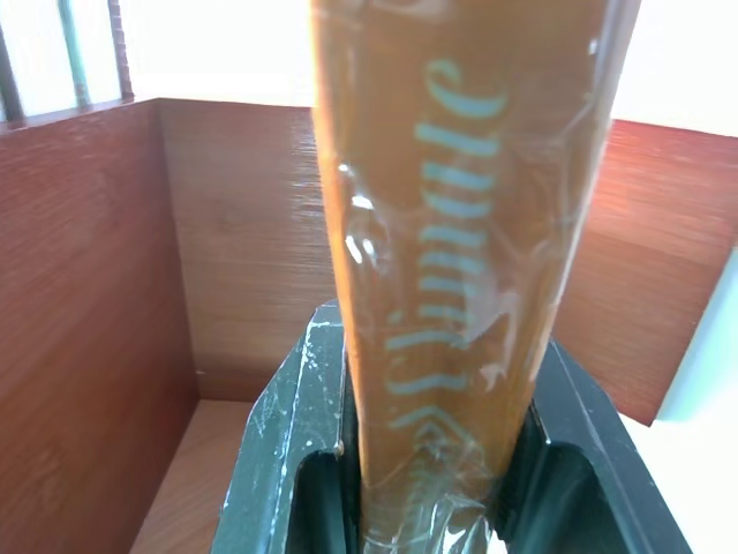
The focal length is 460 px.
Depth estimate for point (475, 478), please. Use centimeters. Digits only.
6.2

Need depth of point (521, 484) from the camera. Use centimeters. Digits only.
6.2

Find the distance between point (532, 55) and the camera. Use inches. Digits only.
1.5

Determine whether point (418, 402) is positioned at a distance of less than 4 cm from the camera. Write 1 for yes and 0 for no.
0

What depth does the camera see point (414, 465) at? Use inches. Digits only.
2.4

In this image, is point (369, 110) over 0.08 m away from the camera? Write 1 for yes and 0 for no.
0

